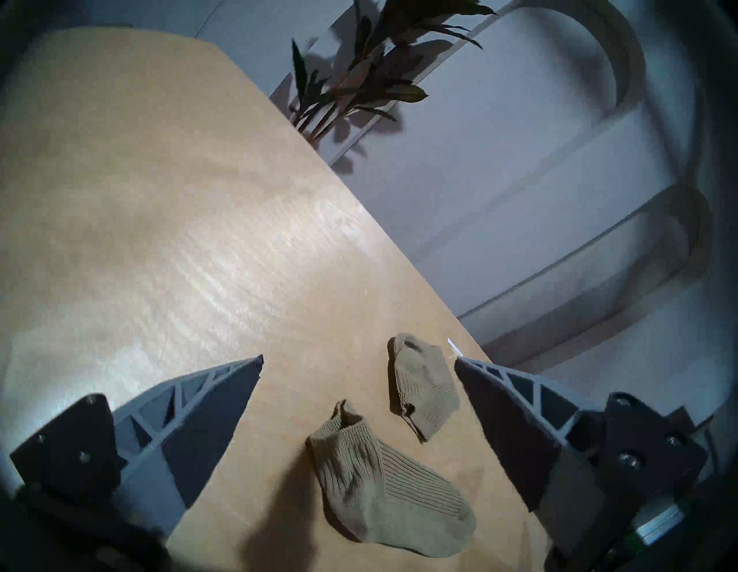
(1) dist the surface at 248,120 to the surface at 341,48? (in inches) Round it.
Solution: about 53 inches
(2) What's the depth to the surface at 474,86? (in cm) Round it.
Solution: about 139 centimetres
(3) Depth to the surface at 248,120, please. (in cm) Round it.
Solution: about 35 centimetres
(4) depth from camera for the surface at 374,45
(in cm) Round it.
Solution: about 110 centimetres
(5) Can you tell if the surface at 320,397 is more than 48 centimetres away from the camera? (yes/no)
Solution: no
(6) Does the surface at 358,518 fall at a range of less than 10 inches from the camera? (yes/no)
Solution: yes
